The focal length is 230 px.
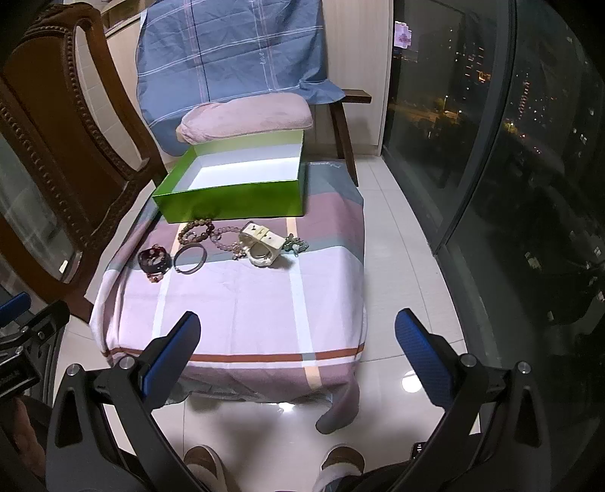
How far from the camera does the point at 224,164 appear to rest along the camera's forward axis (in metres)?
0.520

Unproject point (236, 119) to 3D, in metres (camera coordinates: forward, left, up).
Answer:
(0.538, 0.166, 0.334)

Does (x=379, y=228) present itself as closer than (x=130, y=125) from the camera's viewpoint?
No

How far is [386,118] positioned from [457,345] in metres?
1.181

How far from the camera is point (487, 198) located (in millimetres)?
507

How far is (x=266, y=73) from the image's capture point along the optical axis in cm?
86.6

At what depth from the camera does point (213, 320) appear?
0.909 feet

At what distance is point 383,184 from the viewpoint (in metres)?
1.125

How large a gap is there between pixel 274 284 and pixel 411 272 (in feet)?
2.173

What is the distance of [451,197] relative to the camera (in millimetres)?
700

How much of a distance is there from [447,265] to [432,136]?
1.708 ft

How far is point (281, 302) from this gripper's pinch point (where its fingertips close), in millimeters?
165

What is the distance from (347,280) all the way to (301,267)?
0.064 meters

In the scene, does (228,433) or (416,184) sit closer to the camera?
(228,433)

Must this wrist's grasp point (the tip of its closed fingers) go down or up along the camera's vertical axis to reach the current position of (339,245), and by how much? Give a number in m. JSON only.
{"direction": "up", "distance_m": 0.037}

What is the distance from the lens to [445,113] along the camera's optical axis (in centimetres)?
63.6

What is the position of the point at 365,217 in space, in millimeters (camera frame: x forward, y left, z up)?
(978, -289, 126)

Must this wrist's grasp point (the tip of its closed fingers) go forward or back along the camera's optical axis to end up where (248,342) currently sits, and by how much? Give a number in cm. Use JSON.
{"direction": "forward", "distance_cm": 12.7}

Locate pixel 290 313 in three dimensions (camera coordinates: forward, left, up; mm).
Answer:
(278, 11, -83)

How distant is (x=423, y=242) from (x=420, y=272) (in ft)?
0.524

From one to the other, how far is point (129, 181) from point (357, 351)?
1.611 feet

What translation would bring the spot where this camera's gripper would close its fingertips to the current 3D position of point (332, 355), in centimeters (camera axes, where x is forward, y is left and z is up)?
(11.1, -3.7, -8.6)

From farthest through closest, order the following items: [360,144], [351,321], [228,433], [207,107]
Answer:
1. [360,144]
2. [207,107]
3. [228,433]
4. [351,321]

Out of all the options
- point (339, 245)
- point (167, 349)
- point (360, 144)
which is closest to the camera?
point (167, 349)

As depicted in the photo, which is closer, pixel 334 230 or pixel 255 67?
pixel 334 230

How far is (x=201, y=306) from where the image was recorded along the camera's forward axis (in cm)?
29.1

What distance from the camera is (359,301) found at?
0.965ft
